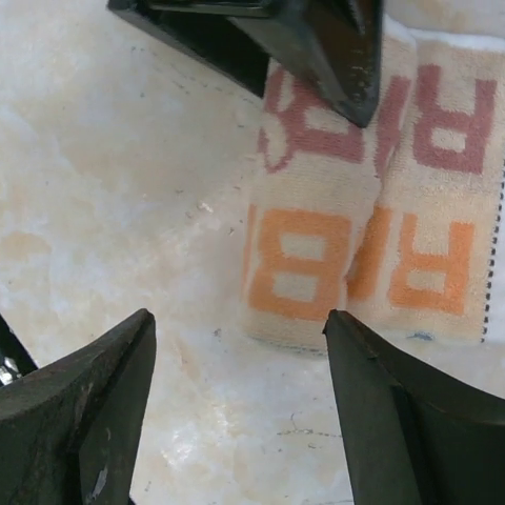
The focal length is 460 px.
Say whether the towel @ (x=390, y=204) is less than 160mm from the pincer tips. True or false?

true

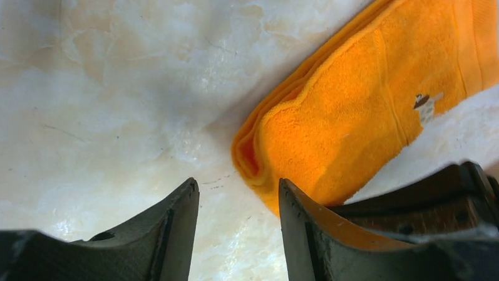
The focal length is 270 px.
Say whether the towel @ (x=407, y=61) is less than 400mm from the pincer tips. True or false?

true

